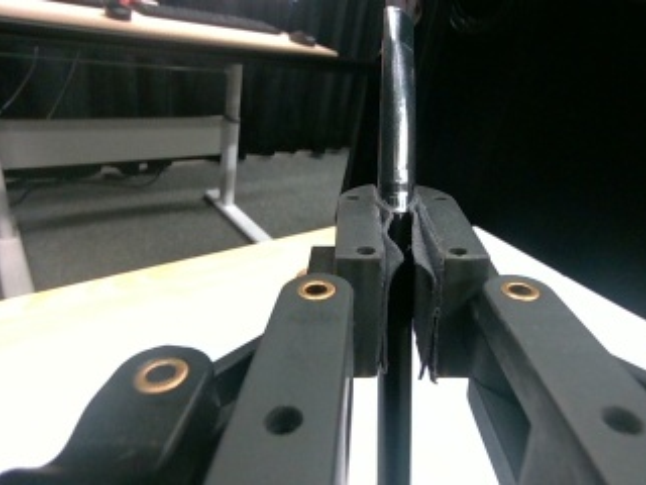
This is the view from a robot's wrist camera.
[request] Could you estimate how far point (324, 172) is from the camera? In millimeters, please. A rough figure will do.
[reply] 2455 millimeters
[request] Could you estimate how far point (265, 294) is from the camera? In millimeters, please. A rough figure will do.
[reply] 376 millimeters
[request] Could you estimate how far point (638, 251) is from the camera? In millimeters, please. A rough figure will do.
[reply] 679 millimeters
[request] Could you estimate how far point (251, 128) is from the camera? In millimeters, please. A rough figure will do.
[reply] 2264 millimeters
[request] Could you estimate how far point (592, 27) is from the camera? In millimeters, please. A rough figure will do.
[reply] 690 millimeters
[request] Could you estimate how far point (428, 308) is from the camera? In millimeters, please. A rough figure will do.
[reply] 85 millimeters
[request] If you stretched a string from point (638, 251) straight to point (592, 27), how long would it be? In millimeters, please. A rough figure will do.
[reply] 382 millimeters
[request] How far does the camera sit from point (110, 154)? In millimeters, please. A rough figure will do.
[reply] 1569 millimeters
